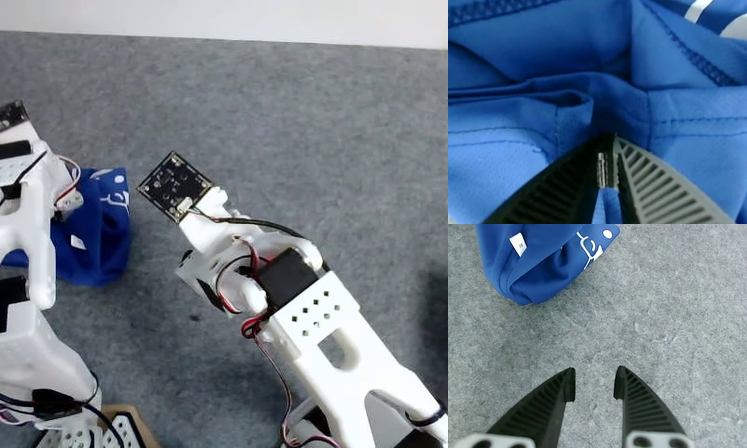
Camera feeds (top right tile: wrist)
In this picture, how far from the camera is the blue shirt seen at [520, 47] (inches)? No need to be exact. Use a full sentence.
The distance from the camera to the blue shirt seen at [520, 47] is 4 in.

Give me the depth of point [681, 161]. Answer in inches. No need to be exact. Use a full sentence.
From where the picture was taken, point [681, 161] is about 5 in away.

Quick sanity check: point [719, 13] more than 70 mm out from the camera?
Yes.

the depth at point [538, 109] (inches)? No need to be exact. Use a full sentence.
Seen from the camera, point [538, 109] lies at a depth of 5 in.

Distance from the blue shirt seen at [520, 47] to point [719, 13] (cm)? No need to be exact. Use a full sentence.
The blue shirt seen at [520, 47] lies at a distance from point [719, 13] of about 7 cm.

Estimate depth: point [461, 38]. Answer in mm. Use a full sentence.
Point [461, 38] appears at a camera distance of 111 mm.

